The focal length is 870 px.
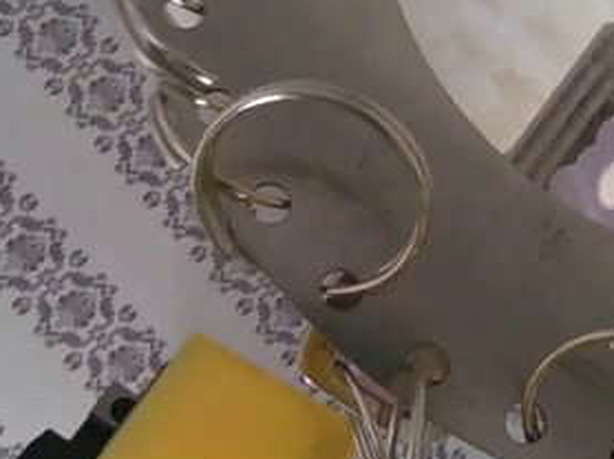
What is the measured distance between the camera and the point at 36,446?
0.173 metres

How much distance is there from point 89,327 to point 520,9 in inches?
19.51

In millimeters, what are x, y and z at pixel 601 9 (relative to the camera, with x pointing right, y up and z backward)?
(102, 76, -294)

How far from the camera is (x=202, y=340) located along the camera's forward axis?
0.417 ft

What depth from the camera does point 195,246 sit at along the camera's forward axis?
2.450 ft

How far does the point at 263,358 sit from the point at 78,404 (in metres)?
0.155

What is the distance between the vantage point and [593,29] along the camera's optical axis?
305 millimetres

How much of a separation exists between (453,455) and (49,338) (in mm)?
334

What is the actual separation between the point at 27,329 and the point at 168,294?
114 mm

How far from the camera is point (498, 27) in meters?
0.351

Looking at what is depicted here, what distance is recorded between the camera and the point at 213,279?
0.749m

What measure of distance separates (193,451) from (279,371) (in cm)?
65.3

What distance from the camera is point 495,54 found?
1.199 ft

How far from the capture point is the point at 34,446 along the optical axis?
0.567ft

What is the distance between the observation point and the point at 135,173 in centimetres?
73.9

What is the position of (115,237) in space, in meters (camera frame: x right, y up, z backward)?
(-0.156, -0.007, -0.732)

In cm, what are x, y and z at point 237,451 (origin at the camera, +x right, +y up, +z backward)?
(-0.9, -2.8, -11.2)
